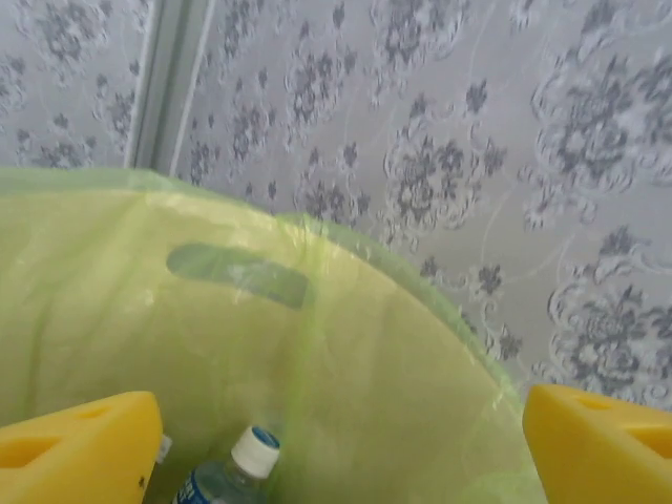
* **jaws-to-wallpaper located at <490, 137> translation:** right 71 millimeters, up 39 millimeters and forward 126 millimeters
